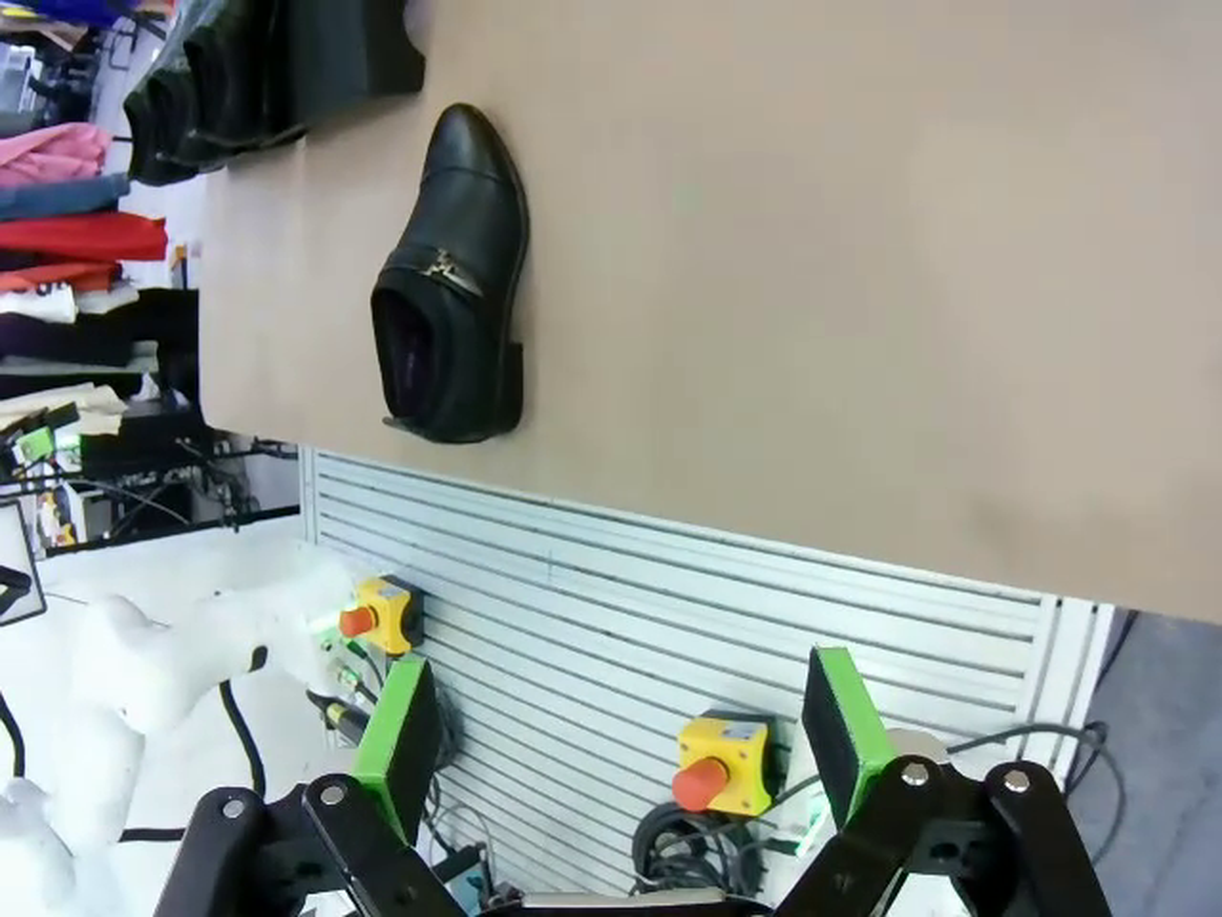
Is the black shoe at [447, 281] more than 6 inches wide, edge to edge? no
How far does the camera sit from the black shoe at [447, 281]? 18.2 inches, roughly.
